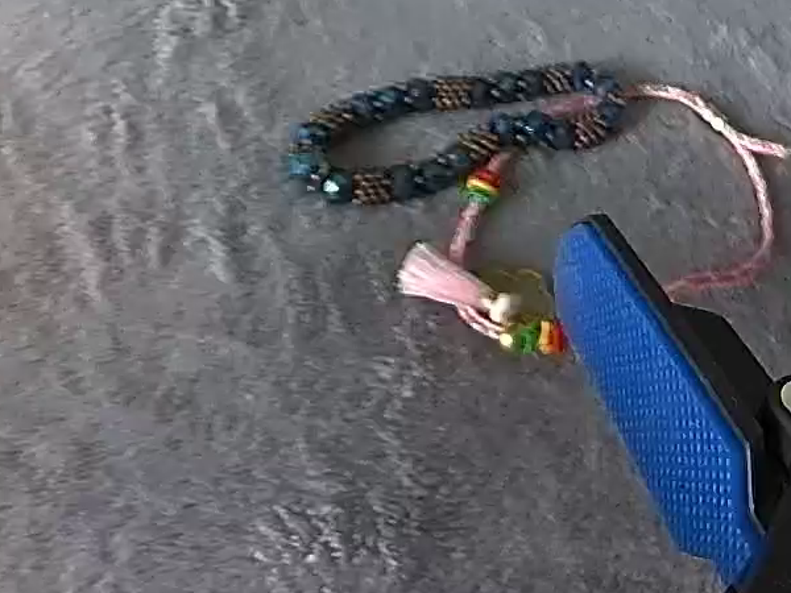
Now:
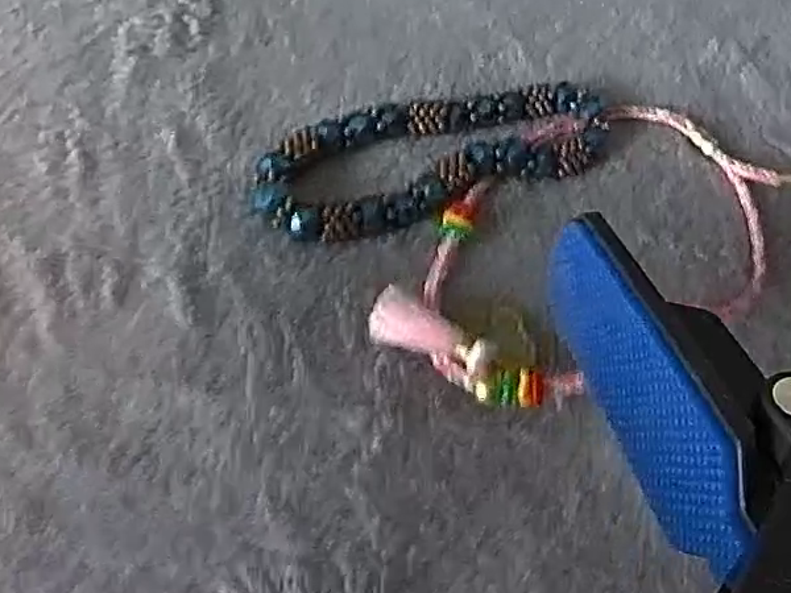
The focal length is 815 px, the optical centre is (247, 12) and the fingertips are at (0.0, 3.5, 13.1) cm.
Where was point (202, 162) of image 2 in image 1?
[241, 133]
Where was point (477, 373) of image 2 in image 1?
[502, 324]
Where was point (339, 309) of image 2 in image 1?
[371, 266]
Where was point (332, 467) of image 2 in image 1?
[366, 412]
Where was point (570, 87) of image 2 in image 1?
[586, 66]
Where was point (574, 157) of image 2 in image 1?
[591, 130]
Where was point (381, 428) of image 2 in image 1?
[412, 376]
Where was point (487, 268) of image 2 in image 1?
[509, 230]
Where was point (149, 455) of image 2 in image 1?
[193, 402]
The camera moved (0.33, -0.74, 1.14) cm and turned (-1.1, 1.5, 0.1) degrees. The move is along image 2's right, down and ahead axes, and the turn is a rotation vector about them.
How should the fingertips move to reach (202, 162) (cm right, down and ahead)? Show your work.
Match in image 1: (241, 133)
Lens distortion: small
Without the rotation = (241, 133) rotated by (1.1, -1.5, -0.1) degrees = (220, 117)
Shift in y = 117 - 162 = -45 px
Pixels from centre = 117 - 12 = 105 px
Depth = (focal length × move down - pixels from centre × move ahead) / shift = (815 × (-0.74) - 105 × 1.14) / (-45) = (-603.1 - 119.7) / (-45) = -722.8 / (-45) = 16.1 cm
Right of the camera = (x - centre x) × depth / focal length = (202 - 247) × 16.1 / 815 = -0.9 cm
Down from the camera = (y - centre y) × depth / focal length = (162 - 12) × 16.1 / 815 = 3.0 cm
Offset = (right, down, depth) - fingertips = (-0.9, 3.0, 16.1) - (0.0, 3.5, 13.1) = (-0.9, -0.5, 3.0) cm
Is that point where the fingertips would close? no
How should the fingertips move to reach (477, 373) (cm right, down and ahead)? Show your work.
Match in image 1: (502, 324)
Lens distortion: too large to triangulate
Depth ≈ 12.2 cm
Right of the camera ≈ 3.8 cm
Down from the camera ≈ 6.0 cm
Offset = (right, down, depth) - fingertips = (3.8, 6.0, 12.2) - (0.0, 3.5, 13.1) = (3.8, 2.5, -0.9) cm
Is that point where the fingertips would close? no
